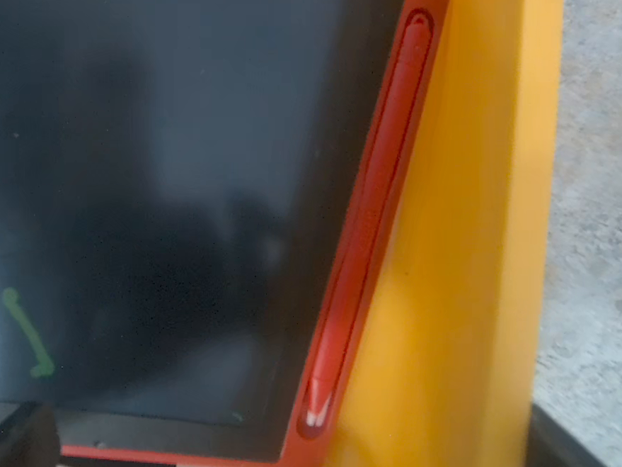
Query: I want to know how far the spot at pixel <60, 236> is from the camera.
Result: Estimated at 4.6 in.
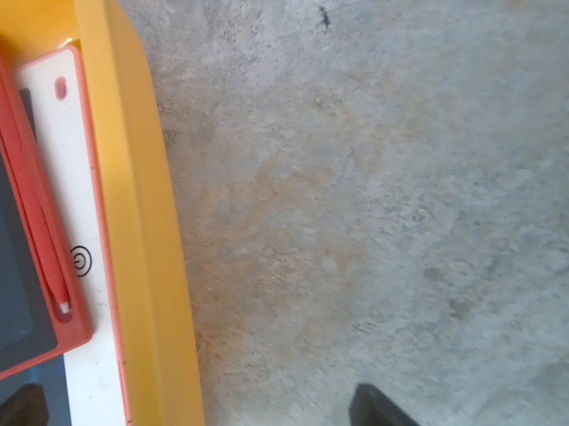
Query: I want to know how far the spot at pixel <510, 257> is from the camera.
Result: Estimated at 5.3 in.
